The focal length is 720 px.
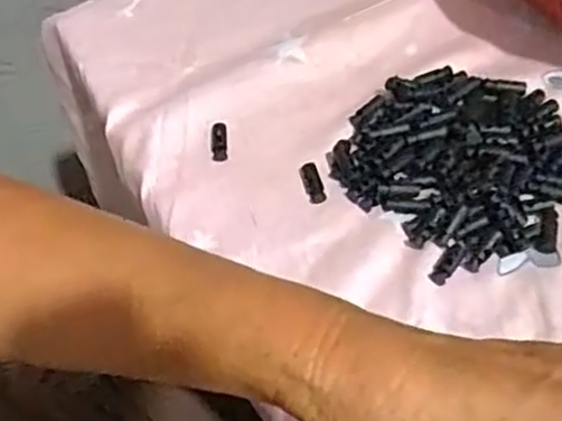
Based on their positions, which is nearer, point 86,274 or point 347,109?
point 86,274

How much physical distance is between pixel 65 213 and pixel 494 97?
0.27m

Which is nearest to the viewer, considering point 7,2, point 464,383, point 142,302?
point 464,383

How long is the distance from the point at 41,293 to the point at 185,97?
0.20m

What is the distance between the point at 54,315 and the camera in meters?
0.28

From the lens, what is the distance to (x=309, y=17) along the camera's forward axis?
1.649 ft

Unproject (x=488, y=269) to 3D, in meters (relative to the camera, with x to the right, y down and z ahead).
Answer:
(0.110, 0.031, 0.385)

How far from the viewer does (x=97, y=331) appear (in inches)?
11.15

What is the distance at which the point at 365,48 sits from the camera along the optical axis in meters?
0.48

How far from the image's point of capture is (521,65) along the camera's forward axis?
46.2 cm

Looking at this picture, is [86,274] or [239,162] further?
[239,162]

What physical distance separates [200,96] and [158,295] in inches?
8.39

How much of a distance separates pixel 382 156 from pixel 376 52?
0.315ft

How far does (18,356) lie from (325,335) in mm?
142

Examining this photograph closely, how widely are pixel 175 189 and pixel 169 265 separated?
0.506ft

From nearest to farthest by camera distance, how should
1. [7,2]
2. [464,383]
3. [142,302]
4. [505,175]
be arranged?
[464,383] < [142,302] < [505,175] < [7,2]

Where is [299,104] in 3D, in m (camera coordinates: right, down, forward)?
(0.012, -0.066, 0.455)

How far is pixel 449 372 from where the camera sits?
22.7 centimetres

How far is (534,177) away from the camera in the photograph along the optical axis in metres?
0.41

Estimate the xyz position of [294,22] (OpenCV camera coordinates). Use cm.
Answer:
(1.0, -12.9, 49.9)

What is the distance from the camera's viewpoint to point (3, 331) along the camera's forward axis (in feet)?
0.97

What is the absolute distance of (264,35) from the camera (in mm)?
491
